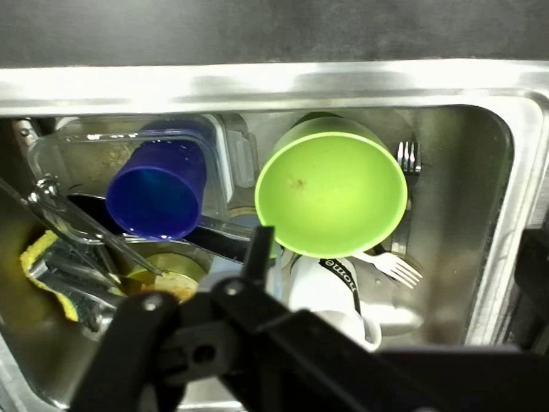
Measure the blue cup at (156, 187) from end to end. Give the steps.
Real size: about 9.9 cm
Edges: (148, 238), (164, 139)
Size in pixels = sqrt((164 - 148)^2 + (238 - 139)^2) = 100 px
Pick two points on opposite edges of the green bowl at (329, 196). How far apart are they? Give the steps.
Real size: about 14.3 cm
Edges: (282, 137), (375, 244)
Size in pixels = sqrt((375 - 282)^2 + (244 - 137)^2) = 142 px
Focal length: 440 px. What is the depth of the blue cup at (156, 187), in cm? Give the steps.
Depth = focal length * real size / size in pixels = 440 * 9.9 / 100 = 43.6 cm
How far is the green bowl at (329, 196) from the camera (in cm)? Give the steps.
Depth = focal length * real size / size in pixels = 440 * 14.3 / 142 = 44.3 cm
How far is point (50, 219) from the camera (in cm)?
44.7
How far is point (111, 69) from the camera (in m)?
0.315
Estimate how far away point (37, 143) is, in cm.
45.1
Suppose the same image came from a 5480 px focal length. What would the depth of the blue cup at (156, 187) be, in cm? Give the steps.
Depth = focal length * real size / size in pixels = 5480 * 9.9 / 100 = 542.5 cm
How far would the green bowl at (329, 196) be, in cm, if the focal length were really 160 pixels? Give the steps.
Depth = focal length * real size / size in pixels = 160 * 14.3 / 142 = 16.1 cm
